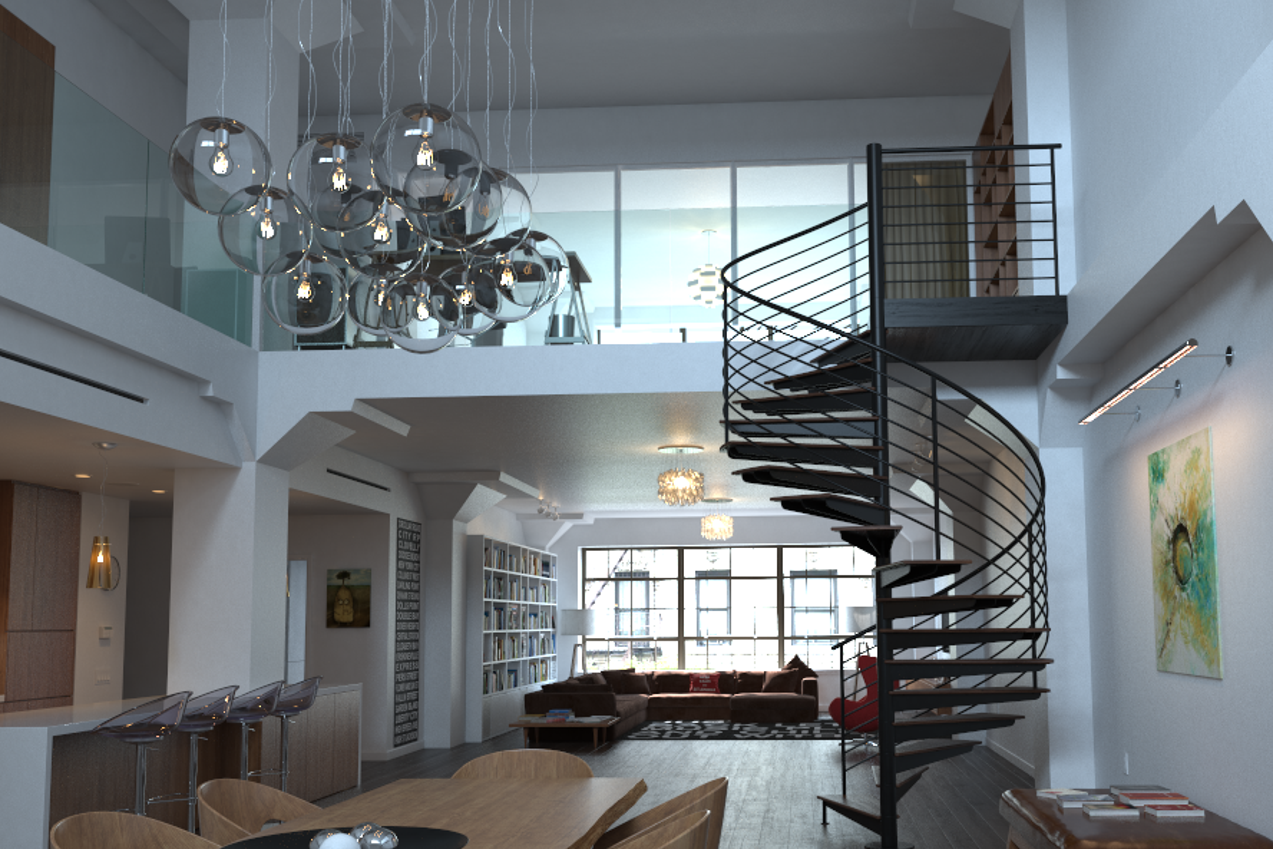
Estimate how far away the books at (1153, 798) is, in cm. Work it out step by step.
Edges: (1117, 799), (1189, 800)
Actual span ≈ 34.9 cm
Apparent span = √((1189 − 1117)² + (800 − 799)²) = 72 px
Focal length ≈ 1270 px
Distance from the camera = focal length × actual span ÷ apparent span = 1270 × 34.9 ÷ 72 = 615.6 cm
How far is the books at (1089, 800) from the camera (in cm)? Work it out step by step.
Edges: (1058, 802), (1113, 800)
Actual span ≈ 26.9 cm
Apparent span = √((1113 − 1058)² + (802 − 800)²) = 55 px
Distance from the camera = focal length × actual span ÷ apparent span = 1270 × 26.9 ÷ 55 = 621.1 cm
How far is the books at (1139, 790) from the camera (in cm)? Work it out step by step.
Edges: (1109, 790), (1172, 791)
Actual span ≈ 32.5 cm
Apparent span = √((1172 − 1109)² + (791 − 790)²) = 63 px
Distance from the camera = focal length × actual span ÷ apparent span = 1270 × 32.5 ÷ 63 = 655.2 cm
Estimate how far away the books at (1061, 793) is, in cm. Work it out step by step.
Edges: (1036, 794), (1087, 794)
Actual span ≈ 26.3 cm
Apparent span = 1087 − 1036 = 51 px
Distance from the camera = focal length × actual span ÷ apparent span = 1270 × 26.3 ÷ 51 = 654.9 cm
